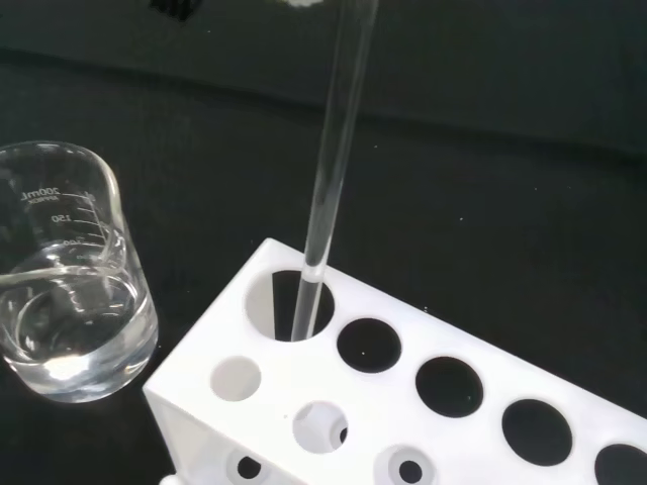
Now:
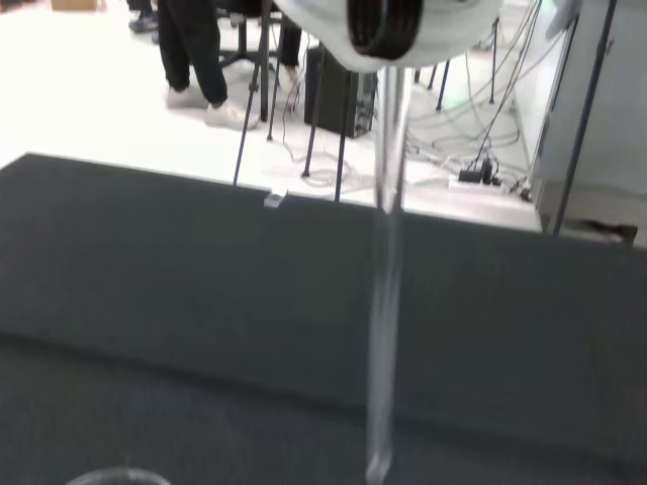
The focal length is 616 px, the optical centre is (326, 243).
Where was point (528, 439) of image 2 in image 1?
[533, 143]
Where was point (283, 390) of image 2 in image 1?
[256, 98]
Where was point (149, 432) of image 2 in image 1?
[103, 140]
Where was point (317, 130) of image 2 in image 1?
out of view
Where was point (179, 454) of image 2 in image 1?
[139, 161]
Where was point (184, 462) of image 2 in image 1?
[145, 169]
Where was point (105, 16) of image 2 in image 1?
out of view
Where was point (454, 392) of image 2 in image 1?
[453, 97]
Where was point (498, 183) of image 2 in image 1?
out of view
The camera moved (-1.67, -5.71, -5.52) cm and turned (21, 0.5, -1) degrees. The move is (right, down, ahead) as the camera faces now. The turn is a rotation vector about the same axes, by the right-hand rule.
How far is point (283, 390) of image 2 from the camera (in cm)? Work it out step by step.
Same point in image 1: (256, 98)
Lens distortion: small
Corrected for the turn = (256, 98) rotated by (-21, -0.5, 1) degrees = (252, 326)
Disparity in y = 326 - 390 = -64 px
Pixels from centre = 326 - 243 = 83 px
Depth = (focal length · move down - pixels from centre · move ahead) / disparity = (616 · (-5.71) - 83 · (-5.52)) / (-64) = (-3517.36 - (-458.16)) / (-64) = -3059.2 / (-64) = 47.8 cm
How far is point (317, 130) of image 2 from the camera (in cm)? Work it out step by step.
Same point in image 1: out of view, so can't triangulate
Depth ≈ 301.4 cm
